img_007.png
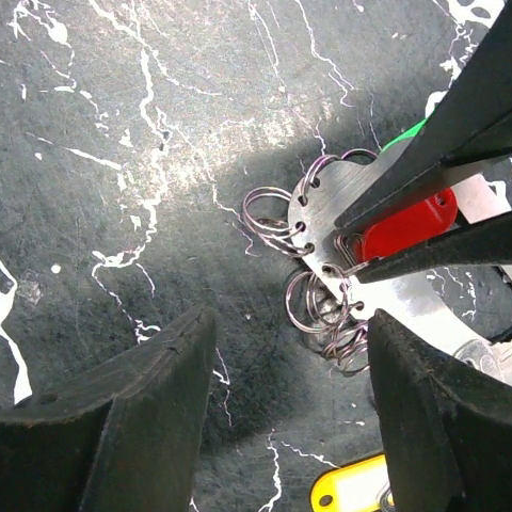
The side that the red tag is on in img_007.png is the right.
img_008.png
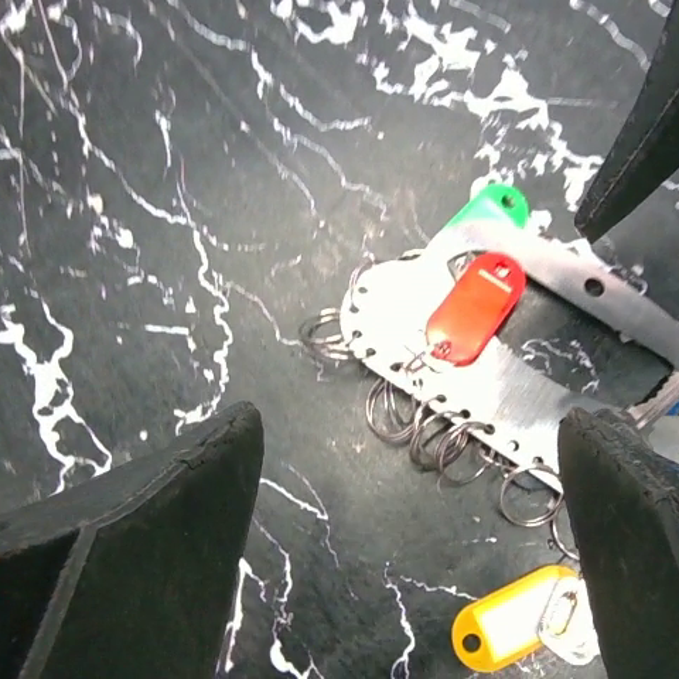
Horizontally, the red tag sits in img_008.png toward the right.
